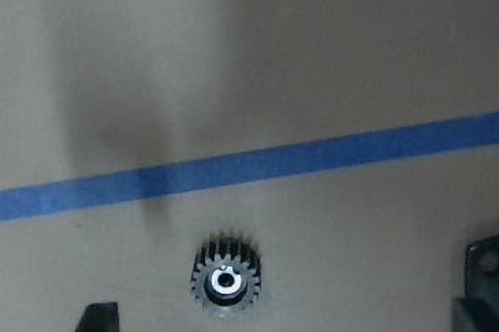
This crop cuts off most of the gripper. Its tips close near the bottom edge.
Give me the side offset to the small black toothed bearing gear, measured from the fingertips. 0.6 inches to the left.
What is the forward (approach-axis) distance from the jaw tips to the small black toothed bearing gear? 1.4 inches.
